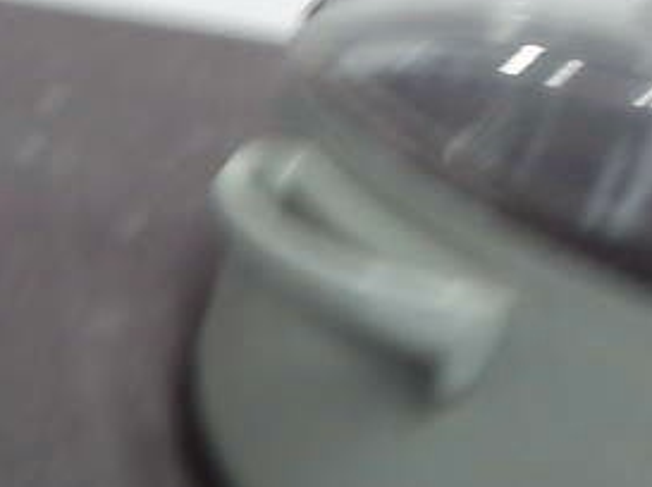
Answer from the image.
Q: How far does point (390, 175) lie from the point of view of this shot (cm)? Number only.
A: 23.8
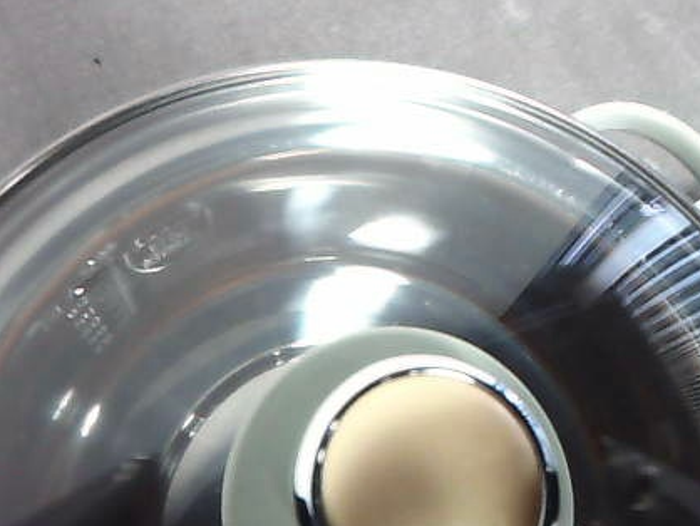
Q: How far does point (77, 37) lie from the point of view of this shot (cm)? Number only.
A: 37.7
